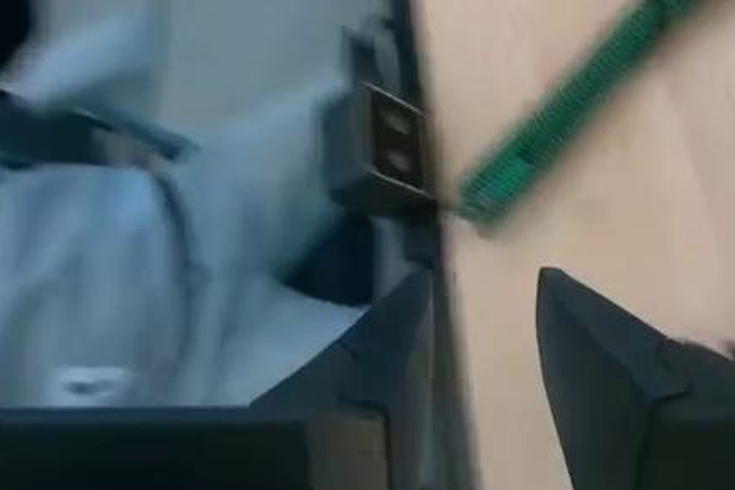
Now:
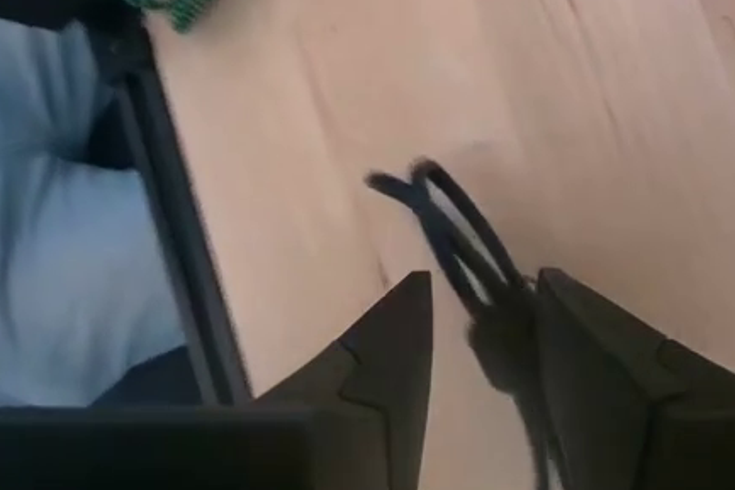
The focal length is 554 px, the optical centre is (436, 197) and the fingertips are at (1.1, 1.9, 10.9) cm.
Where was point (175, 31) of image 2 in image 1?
[474, 234]
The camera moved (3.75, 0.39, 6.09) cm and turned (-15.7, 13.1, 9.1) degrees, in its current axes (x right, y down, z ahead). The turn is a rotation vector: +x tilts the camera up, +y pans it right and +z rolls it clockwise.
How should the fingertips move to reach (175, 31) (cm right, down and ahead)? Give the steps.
Same point in image 1: (474, 234)
Lens distortion: small
With the camera's turn undone = (474, 234) rotated by (15.7, -13.1, -9.1) degrees = (339, 84)
Disparity in x = 339 - 175 = 164 px
Pixels from centre = 339 - 436 = -97 px
Depth = (focal length * move right - pixels from centre * move ahead) / disparity = (554 * 3.75 - (-97) * 6.09) / 164 = (2077.5 - (-590.73)) / 164 = 2668.23 / 164 = 16.3 cm
Right of the camera = (x - centre x) * depth / focal length = (175 - 436) * 16.3 / 554 = -7.7 cm
Down from the camera = (y - centre y) * depth / focal length = (31 - 197) * 16.3 / 554 = -4.9 cm
Offset = (right, down, depth) - fingertips = (-7.7, -4.9, 16.3) - (1.1, 1.9, 10.9) = (-8.8, -6.8, 5.4) cm
Between the fingers? no
